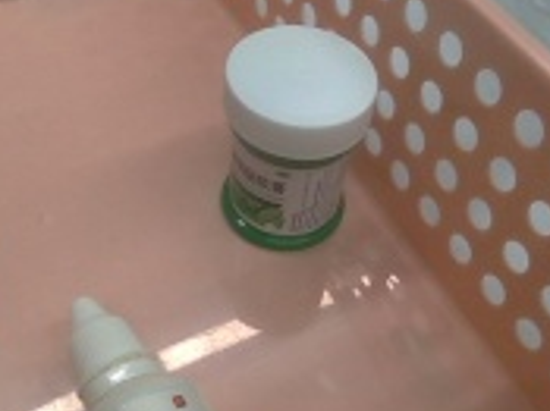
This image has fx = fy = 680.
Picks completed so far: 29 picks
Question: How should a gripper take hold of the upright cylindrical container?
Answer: Grasp around its sides, keeping it upright.

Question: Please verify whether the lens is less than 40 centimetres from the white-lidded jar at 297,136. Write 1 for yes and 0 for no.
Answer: 1

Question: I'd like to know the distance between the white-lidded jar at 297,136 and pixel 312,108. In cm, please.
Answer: 0.8

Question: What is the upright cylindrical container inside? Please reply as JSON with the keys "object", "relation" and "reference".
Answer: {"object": "upright cylindrical container", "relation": "in", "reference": "pinkish-orange basket"}

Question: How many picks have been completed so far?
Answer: So far, 29 picks have been completed.

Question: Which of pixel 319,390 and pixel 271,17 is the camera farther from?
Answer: pixel 271,17

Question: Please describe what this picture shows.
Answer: A small container with a white lid and a green base stands in a pinkish-orange basket with perforated sides, and a pale, nozzle-tipped object is partly visible at the lower left.

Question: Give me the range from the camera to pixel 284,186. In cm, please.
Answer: 18.6

